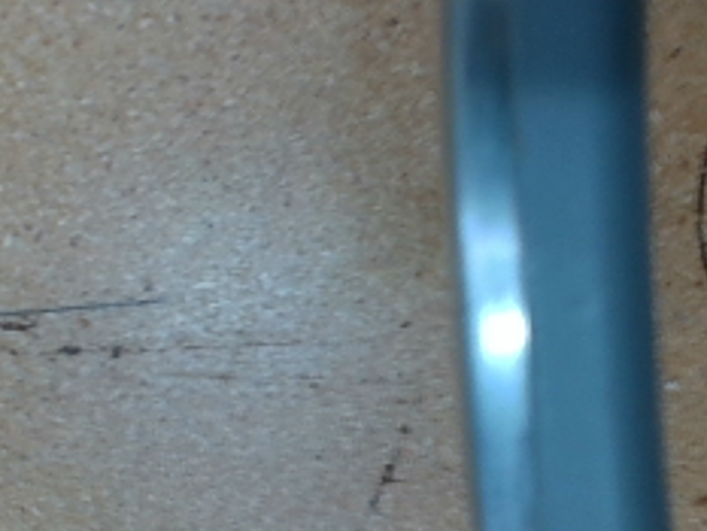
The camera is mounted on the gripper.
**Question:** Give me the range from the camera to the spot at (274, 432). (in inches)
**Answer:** Roughly 10.7 in.

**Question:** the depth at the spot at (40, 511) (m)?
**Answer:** Close to 0.272 m.

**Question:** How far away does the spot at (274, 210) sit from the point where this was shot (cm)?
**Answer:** It's 26.2 cm away.

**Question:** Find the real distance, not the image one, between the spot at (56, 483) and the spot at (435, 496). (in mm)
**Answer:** 109 mm or so.

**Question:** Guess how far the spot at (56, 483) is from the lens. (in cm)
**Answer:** Depth: 27.1 cm.

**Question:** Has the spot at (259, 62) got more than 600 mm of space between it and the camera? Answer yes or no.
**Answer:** No.

